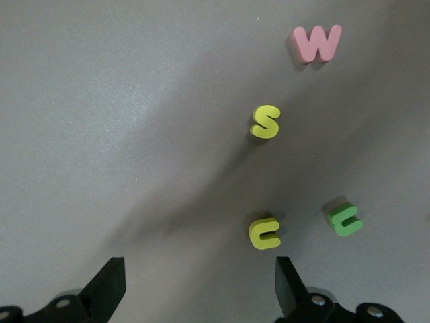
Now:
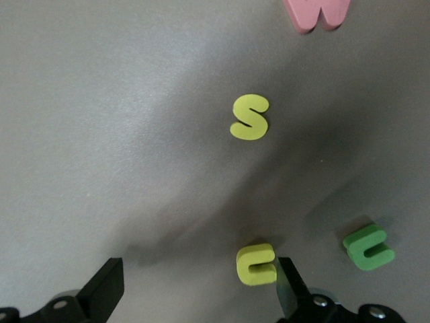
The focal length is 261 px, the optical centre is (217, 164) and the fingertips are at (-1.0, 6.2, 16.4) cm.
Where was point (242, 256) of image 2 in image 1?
[255, 227]
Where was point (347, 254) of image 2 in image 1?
[330, 224]
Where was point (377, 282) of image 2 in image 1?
[351, 244]
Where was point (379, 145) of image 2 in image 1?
[356, 145]
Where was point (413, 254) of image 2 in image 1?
[374, 224]
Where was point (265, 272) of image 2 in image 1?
[272, 239]
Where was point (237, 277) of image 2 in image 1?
[250, 243]
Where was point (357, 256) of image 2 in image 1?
[337, 225]
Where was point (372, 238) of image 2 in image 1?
[347, 212]
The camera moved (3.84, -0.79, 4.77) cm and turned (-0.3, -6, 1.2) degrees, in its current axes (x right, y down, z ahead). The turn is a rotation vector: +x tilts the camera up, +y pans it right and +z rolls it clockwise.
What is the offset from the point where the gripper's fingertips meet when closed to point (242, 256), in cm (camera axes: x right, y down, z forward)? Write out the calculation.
Match in image 1: (255, 227)
Lens distortion: small
Without the rotation = (255, 227) rotated by (0.3, 6, -1.2) degrees = (285, 226)
Shift in x = 285 - 242 = 43 px
Pixels from centre = 285 - 217 = 68 px
Depth = (focal length · move right - pixels from centre · move ahead) / shift = (261 · 3.84 - 68 · 4.77) / 43 = (1002.24 - 324.36) / 43 = 677.88 / 43 = 15.8 cm
Right of the camera = (x - centre x) · depth / focal length = (242 - 217) · 15.8 / 261 = 1.5 cm
Down from the camera = (y - centre y) · depth / focal length = (256 - 164) · 15.8 / 261 = 5.6 cm
Offset = (right, down, depth) - fingertips = (1.5, 5.6, 15.8) - (-1.0, 6.2, 16.4) = (2.5, -0.6, -0.6) cm
If I closed now, would that point be between the fingertips? maybe
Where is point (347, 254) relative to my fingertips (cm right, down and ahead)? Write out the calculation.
Match in image 1: (330, 224)
Lens distortion: small
Without the rotation = (330, 224) rotated by (0.3, 6, -1.2) degrees = (365, 223)
Shift in y = 223 - 254 = -31 px
Pixels from centre = 223 - 164 = 59 px
Depth = (focal length · move down - pixels from centre · move ahead) / shift = (261 · (-0.79) - 59 · 4.77) / (-31) = (-206.19 - 281.43) / (-31) = -487.62 / (-31) = 15.7 cm
Right of the camera = (x - centre x) · depth / focal length = (347 - 217) · 15.7 / 261 = 7.8 cm
Down from the camera = (y - centre y) · depth / focal length = (254 - 164) · 15.7 / 261 = 5.4 cm
Offset = (right, down, depth) - fingertips = (7.8, 5.4, 15.7) - (-1.0, 6.2, 16.4) = (8.8, -0.8, -0.7) cm
If I closed now, would that point be between the fingertips? no
